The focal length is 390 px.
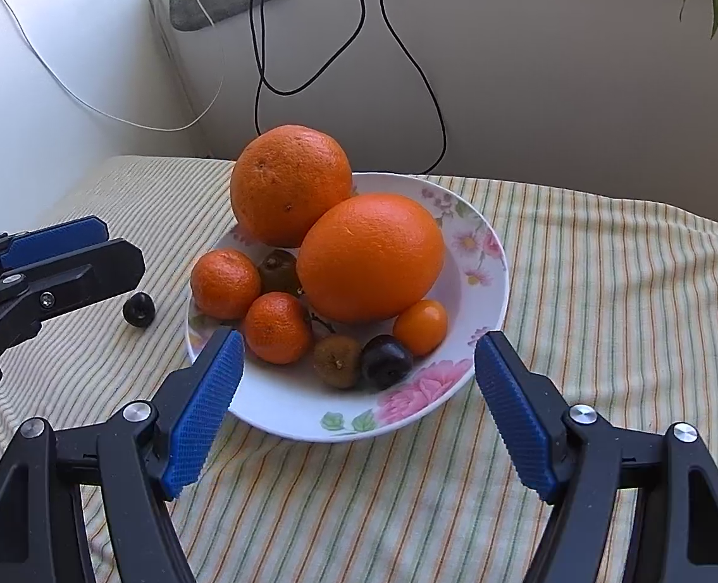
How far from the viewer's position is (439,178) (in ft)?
0.92

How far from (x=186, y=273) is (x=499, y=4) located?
38.8 centimetres

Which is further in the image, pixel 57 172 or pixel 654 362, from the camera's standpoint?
pixel 57 172

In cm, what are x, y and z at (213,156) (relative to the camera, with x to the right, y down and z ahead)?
(-26.1, -23.4, 62.9)

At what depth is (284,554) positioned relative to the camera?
14.3 centimetres

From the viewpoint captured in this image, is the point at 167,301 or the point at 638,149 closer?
the point at 167,301

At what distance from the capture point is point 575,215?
0.23 metres

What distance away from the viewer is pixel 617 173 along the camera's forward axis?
0.39 m

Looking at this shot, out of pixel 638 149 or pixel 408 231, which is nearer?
pixel 408 231

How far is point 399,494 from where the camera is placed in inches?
6.16

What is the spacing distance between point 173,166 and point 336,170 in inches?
10.61

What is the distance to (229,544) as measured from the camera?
0.15 metres

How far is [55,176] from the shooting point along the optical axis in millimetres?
378

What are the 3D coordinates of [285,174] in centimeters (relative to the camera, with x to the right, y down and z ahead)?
(-3.8, -5.9, 19.2)

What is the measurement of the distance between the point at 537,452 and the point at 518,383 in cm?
2.0

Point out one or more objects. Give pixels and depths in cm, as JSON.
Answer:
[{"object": "small dark fruit", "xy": [139, 309], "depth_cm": 23.4}, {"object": "brown kiwi", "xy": [338, 363], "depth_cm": 17.6}, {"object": "dark plum", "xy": [386, 363], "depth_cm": 16.6}, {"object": "kumquat", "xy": [420, 328], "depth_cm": 17.8}, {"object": "flowered white plate", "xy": [291, 417], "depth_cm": 16.3}]

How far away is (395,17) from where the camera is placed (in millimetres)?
346

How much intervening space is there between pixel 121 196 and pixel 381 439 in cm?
37.3
